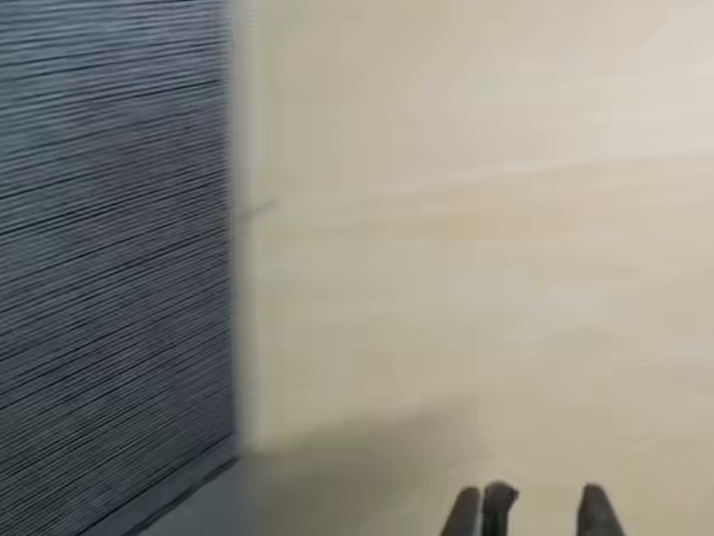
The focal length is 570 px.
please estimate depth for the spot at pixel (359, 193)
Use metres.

0.099 metres

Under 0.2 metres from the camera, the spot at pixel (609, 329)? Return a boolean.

True

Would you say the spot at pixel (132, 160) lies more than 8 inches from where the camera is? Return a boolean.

True

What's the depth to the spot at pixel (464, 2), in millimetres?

90 millimetres

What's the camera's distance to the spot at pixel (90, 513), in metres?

0.547 metres

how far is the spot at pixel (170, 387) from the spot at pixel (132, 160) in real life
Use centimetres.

19.5 centimetres

